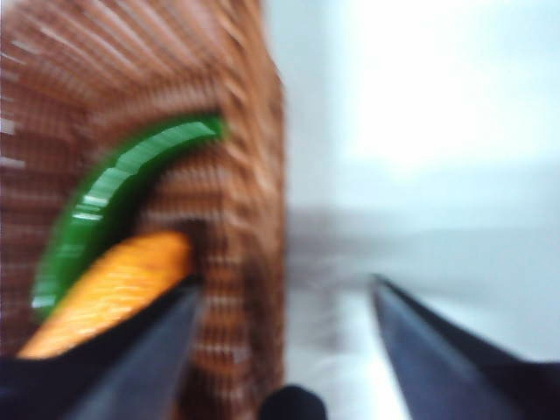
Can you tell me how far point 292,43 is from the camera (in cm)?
19.9

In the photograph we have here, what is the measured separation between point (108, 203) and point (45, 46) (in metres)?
0.093

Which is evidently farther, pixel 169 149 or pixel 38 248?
pixel 38 248

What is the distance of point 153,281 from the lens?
172 mm

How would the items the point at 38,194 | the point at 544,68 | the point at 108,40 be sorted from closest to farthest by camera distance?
1. the point at 544,68
2. the point at 108,40
3. the point at 38,194

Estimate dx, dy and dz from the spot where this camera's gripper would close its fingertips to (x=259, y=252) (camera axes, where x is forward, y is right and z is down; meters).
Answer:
(0.003, -0.009, -0.011)

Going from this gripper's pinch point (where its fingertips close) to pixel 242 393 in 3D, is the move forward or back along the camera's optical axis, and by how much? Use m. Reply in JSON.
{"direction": "back", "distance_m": 0.051}

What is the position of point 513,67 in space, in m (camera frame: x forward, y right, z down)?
(0.151, 0.086, -0.054)

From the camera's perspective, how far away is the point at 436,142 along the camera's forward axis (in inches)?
6.49

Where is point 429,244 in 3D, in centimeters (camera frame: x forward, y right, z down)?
(16.6, 6.0, 1.5)

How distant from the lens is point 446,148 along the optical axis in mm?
163

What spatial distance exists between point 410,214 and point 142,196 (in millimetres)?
138

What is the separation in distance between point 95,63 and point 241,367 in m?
0.204

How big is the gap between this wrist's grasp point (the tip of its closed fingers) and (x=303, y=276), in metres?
0.061

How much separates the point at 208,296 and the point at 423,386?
0.157 metres

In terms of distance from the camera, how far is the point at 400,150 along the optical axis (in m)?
0.172

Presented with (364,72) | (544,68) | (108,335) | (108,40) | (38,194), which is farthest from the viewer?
(38,194)

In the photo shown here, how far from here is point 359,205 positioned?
0.593ft

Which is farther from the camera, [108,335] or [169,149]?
[169,149]

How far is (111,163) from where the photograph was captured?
194mm

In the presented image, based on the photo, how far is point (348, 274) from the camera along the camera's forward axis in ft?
0.599

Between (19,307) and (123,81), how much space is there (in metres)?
0.141

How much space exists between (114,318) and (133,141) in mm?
84

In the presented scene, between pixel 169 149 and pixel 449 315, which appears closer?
pixel 449 315

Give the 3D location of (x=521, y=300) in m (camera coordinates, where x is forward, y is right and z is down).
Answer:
(0.149, 0.088, 0.035)

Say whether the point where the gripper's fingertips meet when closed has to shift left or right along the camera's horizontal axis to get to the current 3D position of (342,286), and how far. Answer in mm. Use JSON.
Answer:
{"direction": "right", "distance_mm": 26}

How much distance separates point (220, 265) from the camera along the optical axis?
0.648 feet
